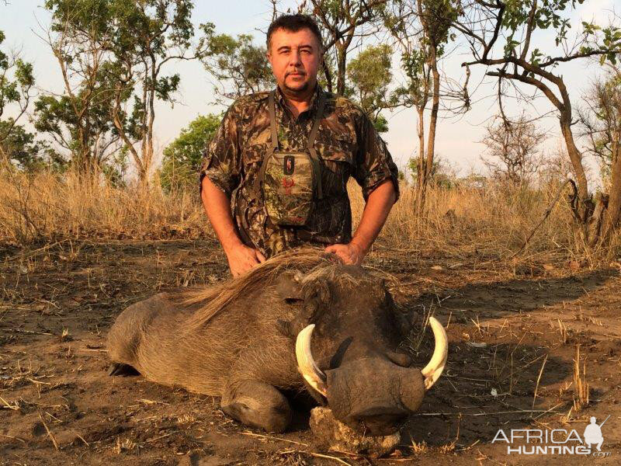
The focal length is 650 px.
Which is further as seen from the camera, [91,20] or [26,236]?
[91,20]

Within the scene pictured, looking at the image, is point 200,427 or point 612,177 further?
point 612,177

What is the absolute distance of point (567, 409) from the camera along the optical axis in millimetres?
3062

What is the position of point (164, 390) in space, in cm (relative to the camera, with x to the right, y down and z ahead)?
(-76, 82, 340)

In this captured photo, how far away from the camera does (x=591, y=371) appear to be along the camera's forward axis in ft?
11.9

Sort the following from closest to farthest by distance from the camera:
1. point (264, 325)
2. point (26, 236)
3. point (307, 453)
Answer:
1. point (307, 453)
2. point (264, 325)
3. point (26, 236)

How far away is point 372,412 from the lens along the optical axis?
209 centimetres

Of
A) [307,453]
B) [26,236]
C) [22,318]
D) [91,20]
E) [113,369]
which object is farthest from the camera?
[91,20]

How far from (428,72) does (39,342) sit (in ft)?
28.7

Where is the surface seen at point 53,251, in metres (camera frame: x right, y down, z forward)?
(-2.43, 0.17, 6.21)

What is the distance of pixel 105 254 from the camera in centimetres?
633

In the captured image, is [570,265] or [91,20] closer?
[570,265]

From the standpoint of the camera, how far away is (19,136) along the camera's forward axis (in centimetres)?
2520

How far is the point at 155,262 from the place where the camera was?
6145 millimetres

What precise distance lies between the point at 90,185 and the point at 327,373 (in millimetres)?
6965

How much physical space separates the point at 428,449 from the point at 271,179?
170 centimetres

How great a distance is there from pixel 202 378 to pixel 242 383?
1.72ft

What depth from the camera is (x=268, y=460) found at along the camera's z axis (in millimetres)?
2443

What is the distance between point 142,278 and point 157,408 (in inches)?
107

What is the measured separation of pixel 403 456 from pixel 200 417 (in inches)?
36.8

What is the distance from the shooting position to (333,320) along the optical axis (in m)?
2.52

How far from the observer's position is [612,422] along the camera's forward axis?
2.88 meters

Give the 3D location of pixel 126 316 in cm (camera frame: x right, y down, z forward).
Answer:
(-103, 47, 366)
